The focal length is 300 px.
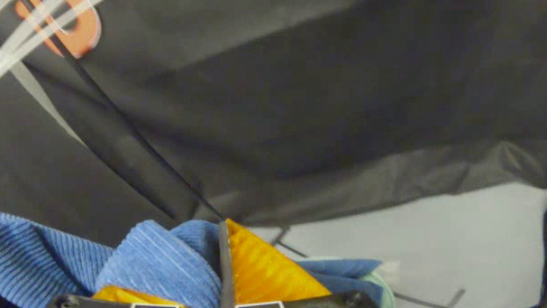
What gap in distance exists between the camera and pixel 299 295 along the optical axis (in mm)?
92

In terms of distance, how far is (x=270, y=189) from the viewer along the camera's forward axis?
1.143m

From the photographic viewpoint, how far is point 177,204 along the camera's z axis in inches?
41.50

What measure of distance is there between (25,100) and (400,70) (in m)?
1.068

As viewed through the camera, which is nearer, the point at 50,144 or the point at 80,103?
the point at 50,144

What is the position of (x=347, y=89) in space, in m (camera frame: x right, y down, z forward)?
(0.203, -0.184, 0.739)

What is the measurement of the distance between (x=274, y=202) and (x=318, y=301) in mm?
1117

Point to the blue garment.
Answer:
[60,257]

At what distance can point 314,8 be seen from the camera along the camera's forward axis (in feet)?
1.779

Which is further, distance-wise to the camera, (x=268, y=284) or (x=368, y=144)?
(x=368, y=144)

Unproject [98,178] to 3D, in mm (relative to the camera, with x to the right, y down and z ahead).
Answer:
(-568, 111, 828)

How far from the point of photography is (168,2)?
1.754 feet

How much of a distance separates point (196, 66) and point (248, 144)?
1.123 ft

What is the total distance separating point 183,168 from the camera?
3.288 ft

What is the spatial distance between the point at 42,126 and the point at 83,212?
0.390 metres

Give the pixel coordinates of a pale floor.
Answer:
(439, 248)

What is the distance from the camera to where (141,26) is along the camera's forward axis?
587 millimetres

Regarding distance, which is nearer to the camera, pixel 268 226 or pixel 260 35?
pixel 260 35

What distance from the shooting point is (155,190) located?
100.7cm
